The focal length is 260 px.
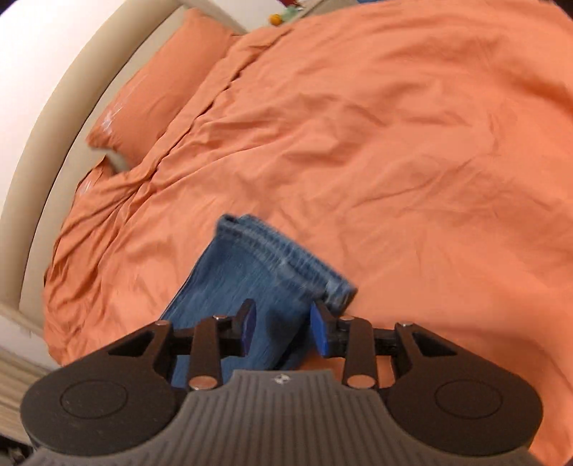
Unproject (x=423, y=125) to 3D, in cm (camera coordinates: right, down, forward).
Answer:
(11.8, -9.5, 18.8)

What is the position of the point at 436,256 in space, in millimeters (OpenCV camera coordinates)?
(99, 11, 151)

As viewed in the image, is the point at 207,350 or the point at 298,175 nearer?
the point at 207,350

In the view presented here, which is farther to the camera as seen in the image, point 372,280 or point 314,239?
point 314,239

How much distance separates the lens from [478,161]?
0.143m

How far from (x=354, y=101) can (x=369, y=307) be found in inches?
7.68

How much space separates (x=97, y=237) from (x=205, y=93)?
58.0cm

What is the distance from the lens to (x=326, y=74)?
0.307 m

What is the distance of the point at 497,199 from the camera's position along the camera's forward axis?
0.129 meters

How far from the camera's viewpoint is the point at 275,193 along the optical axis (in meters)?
0.283

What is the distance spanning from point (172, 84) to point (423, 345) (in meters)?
0.992

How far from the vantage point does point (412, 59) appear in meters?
0.213

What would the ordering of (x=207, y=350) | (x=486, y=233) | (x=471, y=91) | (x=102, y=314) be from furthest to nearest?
(x=102, y=314) → (x=471, y=91) → (x=486, y=233) → (x=207, y=350)

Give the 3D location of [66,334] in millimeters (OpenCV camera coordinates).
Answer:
(-867, 380, 756)

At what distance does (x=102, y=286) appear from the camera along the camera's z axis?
0.589 metres

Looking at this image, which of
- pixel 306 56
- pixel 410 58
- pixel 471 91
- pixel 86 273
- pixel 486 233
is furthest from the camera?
pixel 86 273

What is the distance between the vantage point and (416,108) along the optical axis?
0.639ft

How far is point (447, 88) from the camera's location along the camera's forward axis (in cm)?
17.8

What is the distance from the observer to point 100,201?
73.7cm

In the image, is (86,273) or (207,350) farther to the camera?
(86,273)

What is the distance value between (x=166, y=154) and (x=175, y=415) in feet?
2.545

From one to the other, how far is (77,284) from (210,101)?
0.769 m

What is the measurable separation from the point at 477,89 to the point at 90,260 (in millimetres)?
1027
